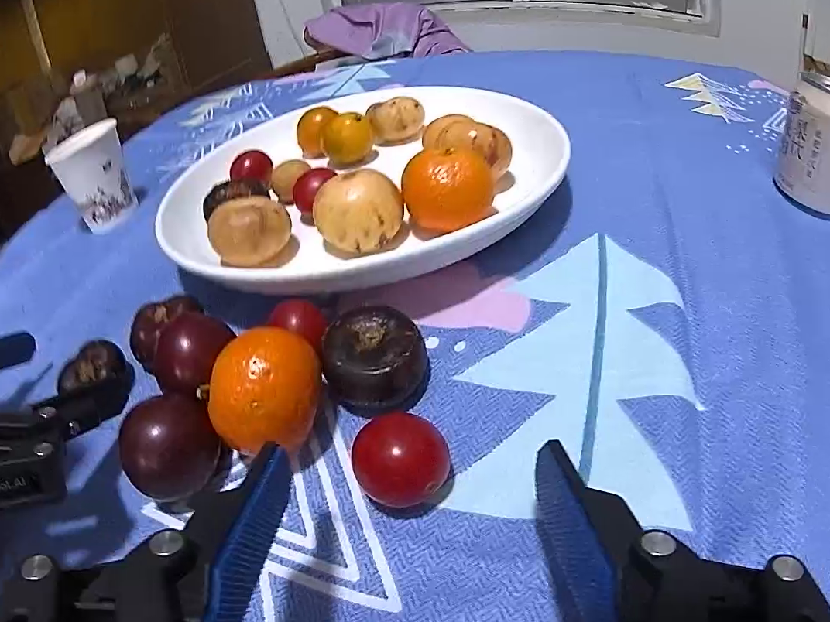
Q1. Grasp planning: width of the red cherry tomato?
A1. 3.0 cm

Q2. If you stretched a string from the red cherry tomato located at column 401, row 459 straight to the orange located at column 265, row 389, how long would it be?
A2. 4.8 cm

